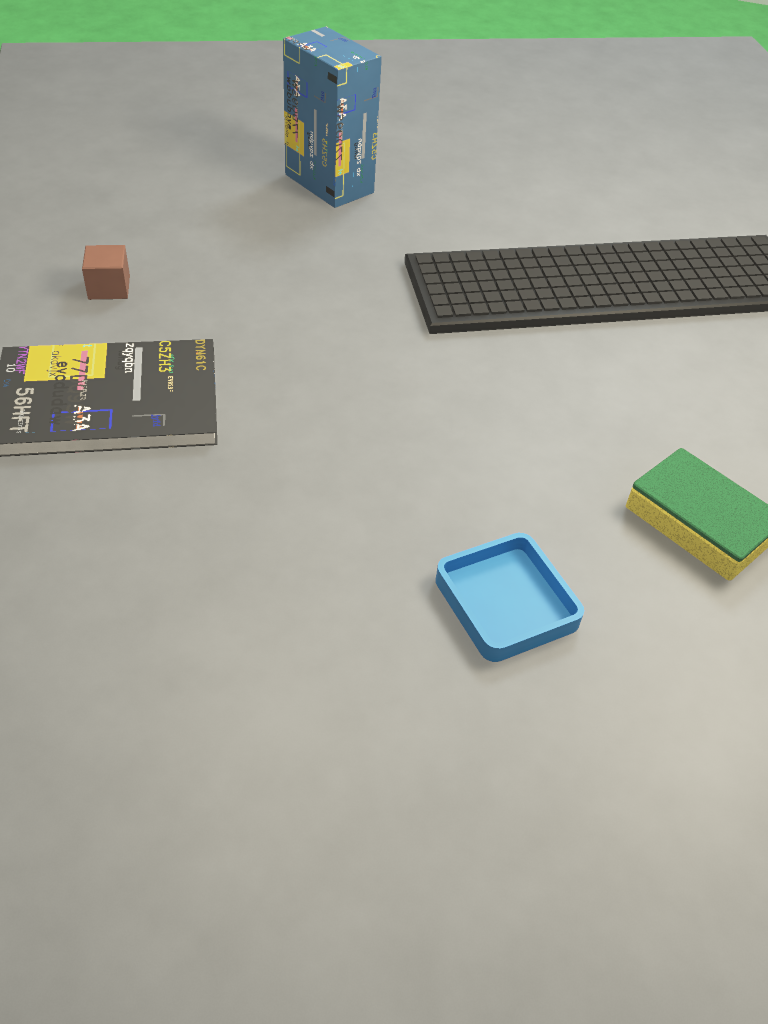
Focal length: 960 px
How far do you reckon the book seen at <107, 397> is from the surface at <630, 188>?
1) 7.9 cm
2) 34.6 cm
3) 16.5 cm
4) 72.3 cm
4) 72.3 cm
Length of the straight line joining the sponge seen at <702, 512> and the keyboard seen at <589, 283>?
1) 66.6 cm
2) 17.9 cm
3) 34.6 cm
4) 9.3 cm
3) 34.6 cm
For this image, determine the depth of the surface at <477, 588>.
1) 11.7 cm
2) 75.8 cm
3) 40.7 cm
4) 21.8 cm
2) 75.8 cm
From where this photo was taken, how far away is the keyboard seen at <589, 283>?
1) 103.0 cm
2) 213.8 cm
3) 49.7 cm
1) 103.0 cm
